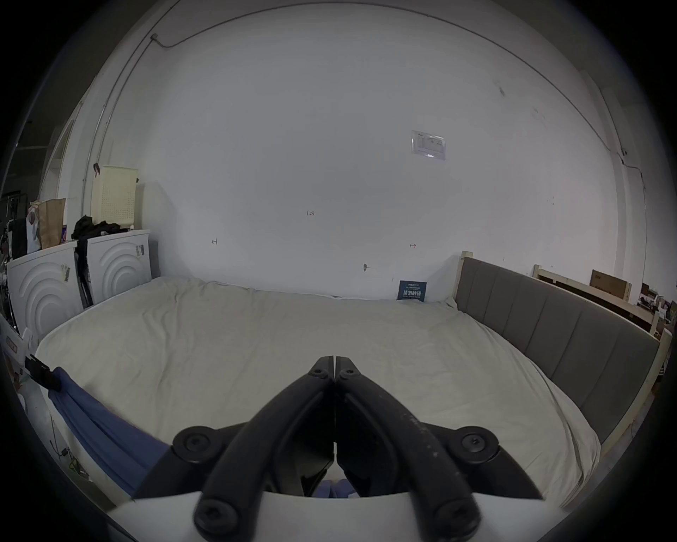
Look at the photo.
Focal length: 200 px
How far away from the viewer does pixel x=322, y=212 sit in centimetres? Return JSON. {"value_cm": 108.5}
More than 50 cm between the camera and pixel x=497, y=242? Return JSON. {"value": true}
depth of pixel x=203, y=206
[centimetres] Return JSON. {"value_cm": 108.5}
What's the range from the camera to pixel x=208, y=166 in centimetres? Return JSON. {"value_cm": 102.5}
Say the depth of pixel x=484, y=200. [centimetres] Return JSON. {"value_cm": 102.9}
